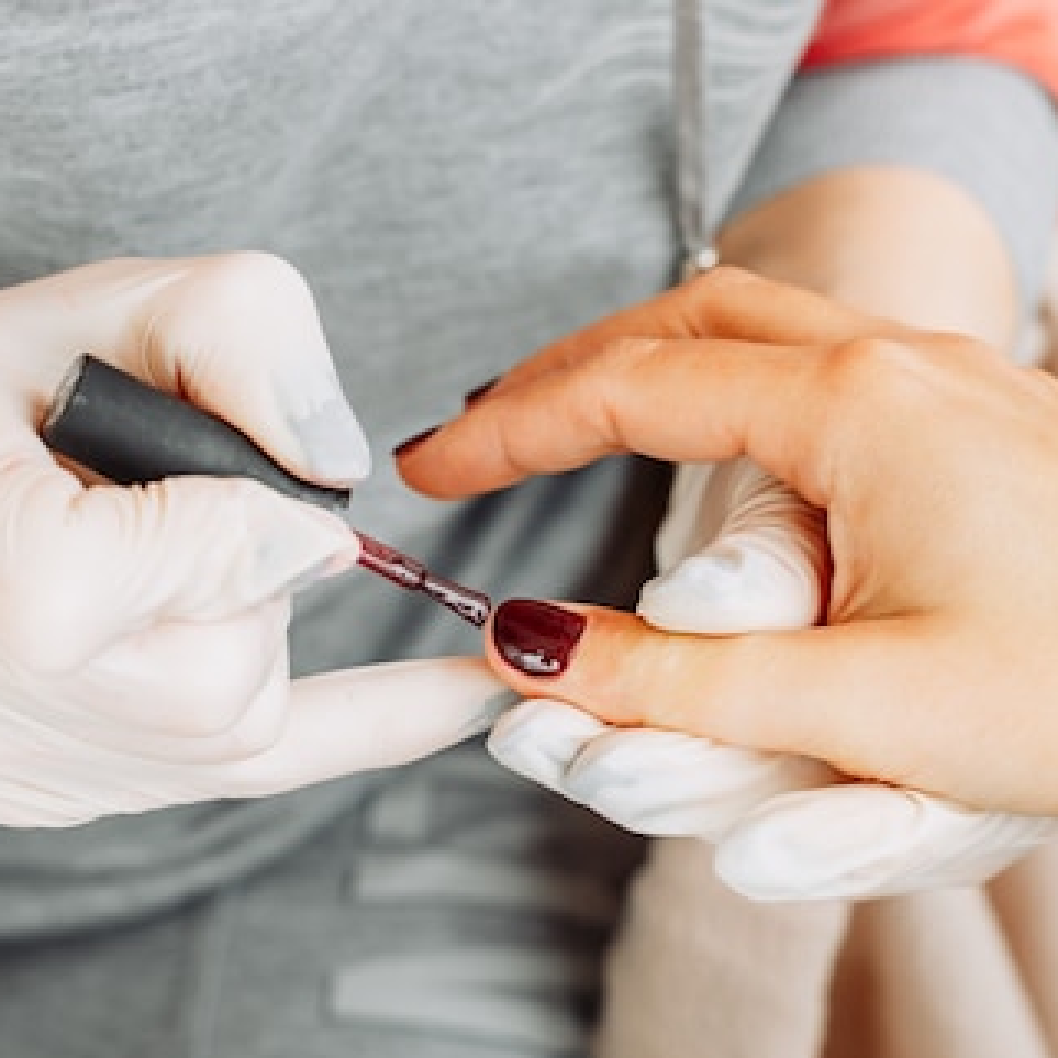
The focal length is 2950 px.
[INFO] d(the nail polish brush located at (209, 446), the white latex glove located at (14, 552)): 4.2 cm
[INFO] the nail polish brush located at (209, 446) estimated length: 8.4 cm
